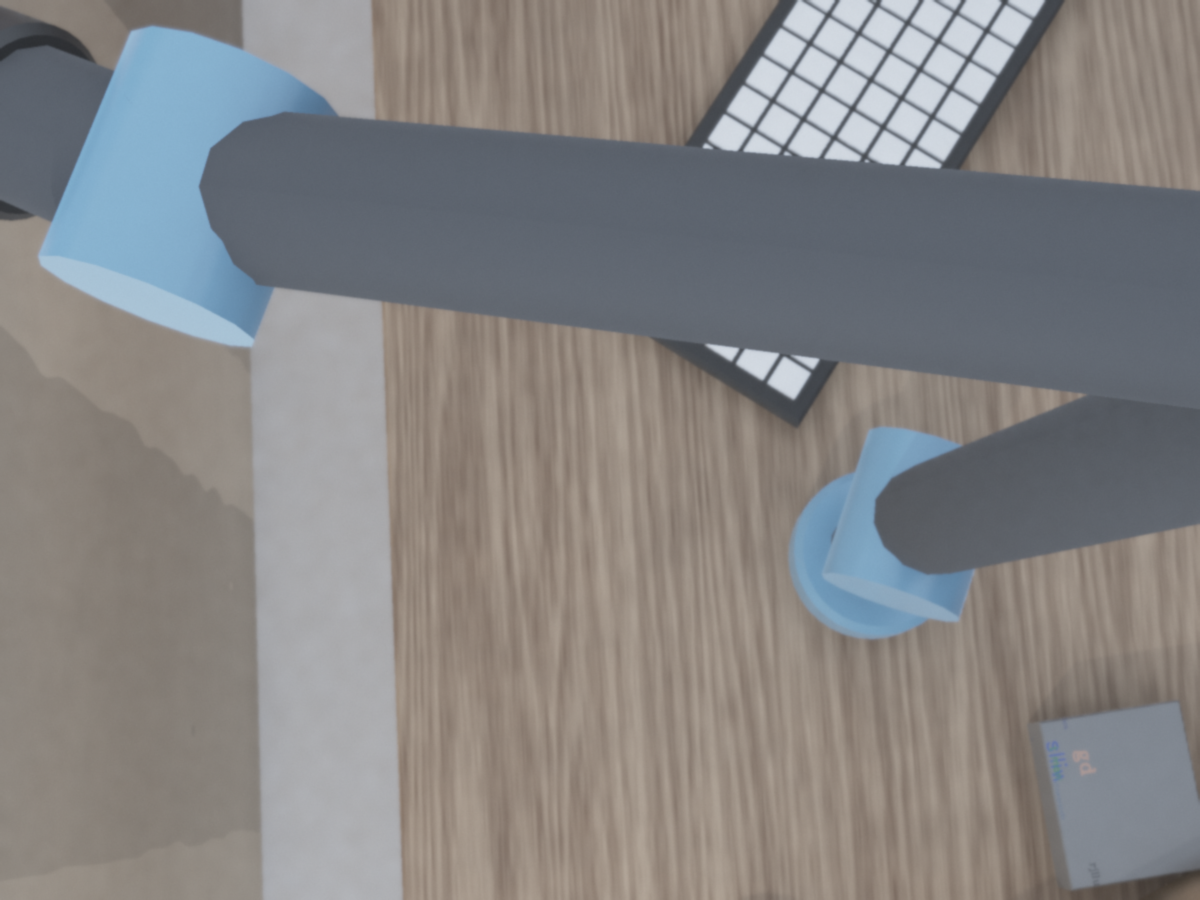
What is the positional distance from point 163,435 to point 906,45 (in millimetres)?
685

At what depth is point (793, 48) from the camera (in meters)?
1.003

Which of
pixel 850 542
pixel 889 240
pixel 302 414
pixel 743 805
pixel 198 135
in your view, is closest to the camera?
pixel 889 240

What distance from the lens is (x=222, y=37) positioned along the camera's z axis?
1783 millimetres

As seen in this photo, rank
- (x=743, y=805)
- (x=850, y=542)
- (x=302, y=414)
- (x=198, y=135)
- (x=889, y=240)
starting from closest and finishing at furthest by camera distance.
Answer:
(x=889, y=240) < (x=198, y=135) < (x=850, y=542) < (x=743, y=805) < (x=302, y=414)

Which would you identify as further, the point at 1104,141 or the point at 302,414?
the point at 302,414

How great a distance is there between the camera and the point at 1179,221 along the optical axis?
1.335 ft

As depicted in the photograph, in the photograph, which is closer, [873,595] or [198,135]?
[198,135]

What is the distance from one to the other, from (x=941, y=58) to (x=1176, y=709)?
36.0 centimetres

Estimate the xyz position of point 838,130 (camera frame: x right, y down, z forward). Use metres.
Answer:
(0.126, -0.169, 0.999)

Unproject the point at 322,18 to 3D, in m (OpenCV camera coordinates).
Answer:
(-0.281, -0.437, 1.909)

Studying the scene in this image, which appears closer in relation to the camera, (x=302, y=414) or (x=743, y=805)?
(x=743, y=805)

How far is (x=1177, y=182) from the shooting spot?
1010 millimetres

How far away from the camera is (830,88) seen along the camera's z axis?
1.000 metres

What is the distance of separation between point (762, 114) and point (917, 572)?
0.306 meters

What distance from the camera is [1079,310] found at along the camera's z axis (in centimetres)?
41.1

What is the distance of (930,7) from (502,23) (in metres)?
0.230

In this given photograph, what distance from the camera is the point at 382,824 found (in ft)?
5.826

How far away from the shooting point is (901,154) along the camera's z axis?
99.4cm

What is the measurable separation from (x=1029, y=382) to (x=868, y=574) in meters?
0.385

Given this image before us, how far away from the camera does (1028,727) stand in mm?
958

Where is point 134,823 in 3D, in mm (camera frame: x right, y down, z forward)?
(-315, 253, 1276)

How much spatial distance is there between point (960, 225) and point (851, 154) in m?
0.584
